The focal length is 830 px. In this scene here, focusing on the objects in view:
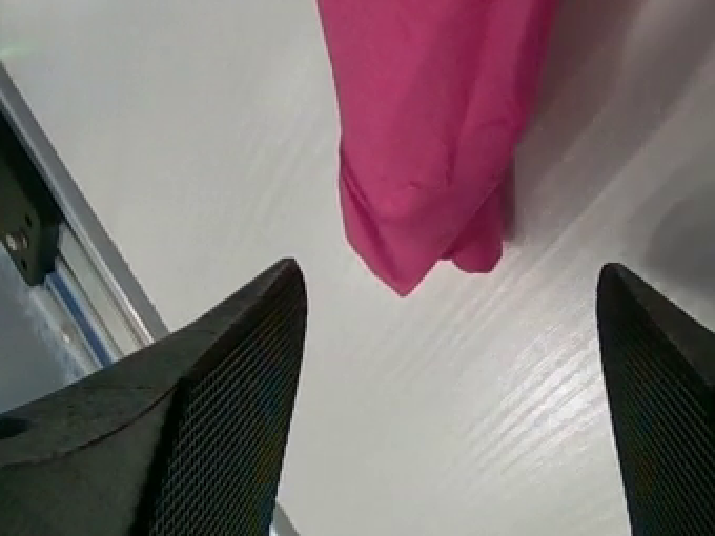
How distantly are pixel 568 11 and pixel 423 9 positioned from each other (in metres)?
0.026

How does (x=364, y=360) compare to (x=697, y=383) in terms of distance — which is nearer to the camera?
(x=697, y=383)

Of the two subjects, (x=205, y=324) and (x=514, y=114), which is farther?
(x=514, y=114)

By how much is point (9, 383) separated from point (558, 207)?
1.682 ft

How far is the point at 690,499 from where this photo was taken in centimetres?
8.9

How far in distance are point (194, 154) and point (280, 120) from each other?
0.056 m

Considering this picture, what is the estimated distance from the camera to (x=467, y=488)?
224 mm

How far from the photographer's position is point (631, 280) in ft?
0.428

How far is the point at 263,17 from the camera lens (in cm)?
21.1

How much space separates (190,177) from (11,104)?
0.489ft

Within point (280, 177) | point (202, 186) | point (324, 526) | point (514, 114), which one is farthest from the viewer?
point (324, 526)

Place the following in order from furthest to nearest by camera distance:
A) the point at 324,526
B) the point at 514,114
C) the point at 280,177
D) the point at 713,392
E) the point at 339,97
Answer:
the point at 324,526
the point at 280,177
the point at 339,97
the point at 514,114
the point at 713,392

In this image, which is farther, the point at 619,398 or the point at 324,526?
the point at 324,526

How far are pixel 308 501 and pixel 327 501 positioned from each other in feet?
0.047

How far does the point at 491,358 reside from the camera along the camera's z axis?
0.637ft

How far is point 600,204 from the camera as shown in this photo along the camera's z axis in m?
0.151

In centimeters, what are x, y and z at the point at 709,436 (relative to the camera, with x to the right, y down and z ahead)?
(3.5, 1.7, 8.1)

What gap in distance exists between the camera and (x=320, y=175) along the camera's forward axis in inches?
8.63

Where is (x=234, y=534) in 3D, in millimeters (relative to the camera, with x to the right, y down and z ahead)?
(-15, 34, 111)

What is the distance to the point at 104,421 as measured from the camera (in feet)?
0.272

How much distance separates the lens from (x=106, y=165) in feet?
1.084

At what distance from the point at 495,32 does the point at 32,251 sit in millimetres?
327

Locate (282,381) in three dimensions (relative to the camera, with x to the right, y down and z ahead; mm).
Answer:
(-11, 18, 135)
